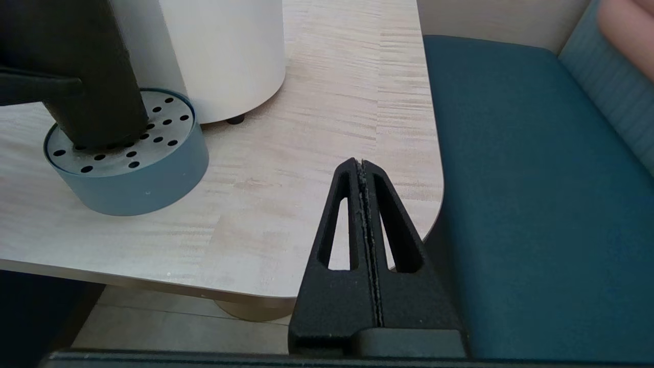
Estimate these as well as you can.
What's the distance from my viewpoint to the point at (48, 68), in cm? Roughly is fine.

21cm

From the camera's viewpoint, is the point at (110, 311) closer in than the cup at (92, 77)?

Nope

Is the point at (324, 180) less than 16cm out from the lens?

Nope

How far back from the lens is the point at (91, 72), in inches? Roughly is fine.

9in

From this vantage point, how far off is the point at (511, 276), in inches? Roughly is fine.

23in

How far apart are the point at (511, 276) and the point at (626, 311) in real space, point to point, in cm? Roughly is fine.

18cm

